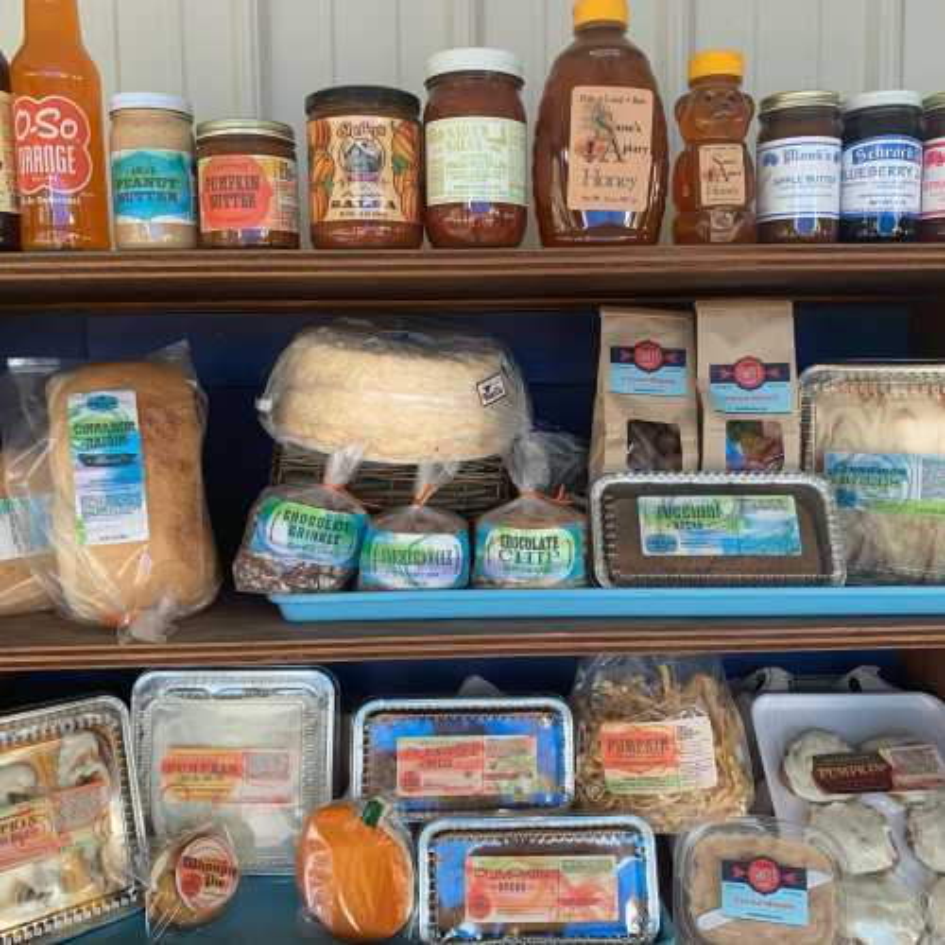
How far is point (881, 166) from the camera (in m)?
0.977
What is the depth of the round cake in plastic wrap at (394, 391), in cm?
102.1
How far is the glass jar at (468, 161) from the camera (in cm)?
94.8
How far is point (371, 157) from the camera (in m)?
0.951
